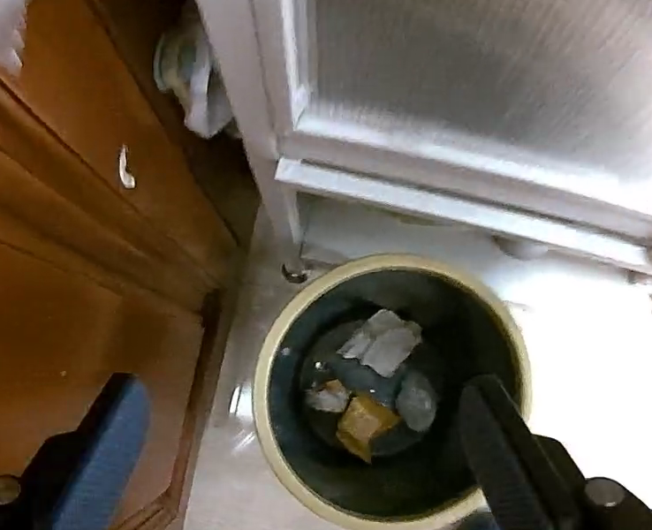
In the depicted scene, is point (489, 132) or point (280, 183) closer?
point (489, 132)

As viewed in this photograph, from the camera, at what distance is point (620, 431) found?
72.5 cm

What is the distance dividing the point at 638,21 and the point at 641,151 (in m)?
0.097

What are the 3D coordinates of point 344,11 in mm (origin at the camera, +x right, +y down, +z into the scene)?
(7, -87, 175)

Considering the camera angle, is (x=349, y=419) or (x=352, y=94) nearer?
(x=352, y=94)

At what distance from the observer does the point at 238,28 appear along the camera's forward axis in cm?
17.5

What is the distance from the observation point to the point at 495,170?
10.53 inches

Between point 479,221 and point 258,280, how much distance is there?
0.465 m

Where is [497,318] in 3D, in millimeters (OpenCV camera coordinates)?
(156, 49, 478)

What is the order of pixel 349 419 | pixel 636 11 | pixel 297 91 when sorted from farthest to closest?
pixel 349 419 → pixel 297 91 → pixel 636 11

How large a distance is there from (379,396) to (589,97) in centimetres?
54.1

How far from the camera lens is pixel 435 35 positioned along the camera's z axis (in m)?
0.177

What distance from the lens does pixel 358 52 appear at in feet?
0.653

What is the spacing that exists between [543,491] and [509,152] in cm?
20.9

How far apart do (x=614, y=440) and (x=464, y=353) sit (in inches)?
13.76

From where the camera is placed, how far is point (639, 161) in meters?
0.229

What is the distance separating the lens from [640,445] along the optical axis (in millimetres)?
720

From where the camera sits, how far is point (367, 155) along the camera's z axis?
0.918 feet

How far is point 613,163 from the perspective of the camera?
9.36 inches

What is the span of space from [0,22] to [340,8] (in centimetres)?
11.2

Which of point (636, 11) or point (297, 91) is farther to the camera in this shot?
point (297, 91)

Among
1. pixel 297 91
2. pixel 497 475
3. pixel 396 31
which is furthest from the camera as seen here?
pixel 297 91

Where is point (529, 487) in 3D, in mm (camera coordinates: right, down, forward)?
(33, 36, 79)
